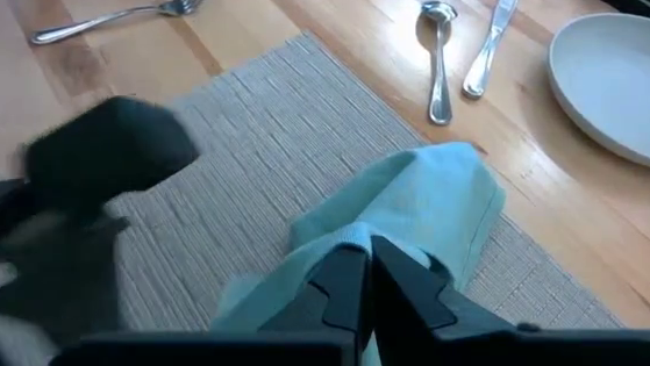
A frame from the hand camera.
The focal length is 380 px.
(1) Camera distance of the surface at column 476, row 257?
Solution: Depth: 262 mm.
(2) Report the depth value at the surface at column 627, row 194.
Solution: The surface at column 627, row 194 sits about 302 mm away.
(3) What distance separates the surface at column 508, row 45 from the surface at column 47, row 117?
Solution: ~447 mm
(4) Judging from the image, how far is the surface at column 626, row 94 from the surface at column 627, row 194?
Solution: Around 117 mm, point to point.
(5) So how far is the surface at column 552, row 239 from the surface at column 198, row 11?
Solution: Roughly 406 mm.
